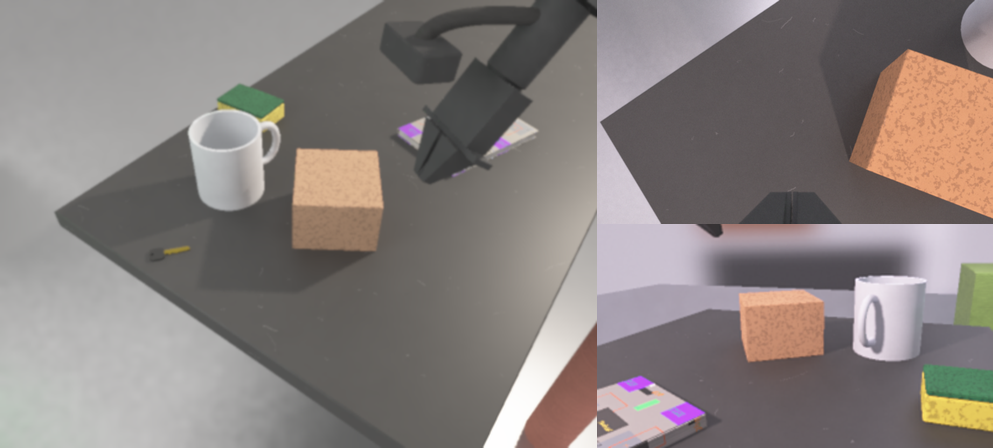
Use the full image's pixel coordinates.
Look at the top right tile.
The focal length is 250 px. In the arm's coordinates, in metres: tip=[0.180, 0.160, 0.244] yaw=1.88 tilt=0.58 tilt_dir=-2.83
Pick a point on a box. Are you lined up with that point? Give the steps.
Box: at (932, 130)
Spot straight below the gripper: (798, 164)
Gap right in the picture ≈ 0.105 m
Gap up in the picture ≈ 0.033 m
Picture right, in the arm's axes = (cos(yaw), sin(yaw)) = (cos(1.88), sin(1.88)) = (-0.304, 0.953)
Picture up, in the arm's axes = (-sin(yaw), cos(yaw)) = (-0.953, -0.304)
Move = gap right × picture right + gap up × picture up = 0.105 × (-0.304, 0.953) + 0.033 × (-0.953, -0.304) = (-0.063, 0.090) m
New position = tip + move = (0.180, 0.160) + (-0.063, 0.090) = (0.117, 0.250) m
Length of the move = √((-0.063)² + 0.090²) = 0.110 m
Lined up (within 0.02 m)? 0.110 ≥ 0.02, so no
